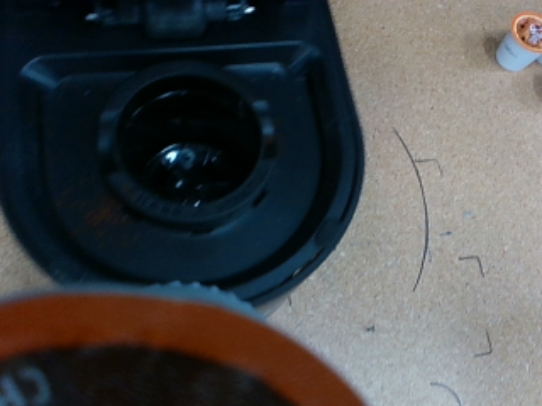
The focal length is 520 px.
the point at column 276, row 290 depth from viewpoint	16.0 cm
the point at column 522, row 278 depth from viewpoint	47.4 cm
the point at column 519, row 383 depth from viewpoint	43.8 cm
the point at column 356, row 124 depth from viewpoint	18.4 cm
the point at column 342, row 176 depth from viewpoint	17.6 cm
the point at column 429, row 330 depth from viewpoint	44.2 cm
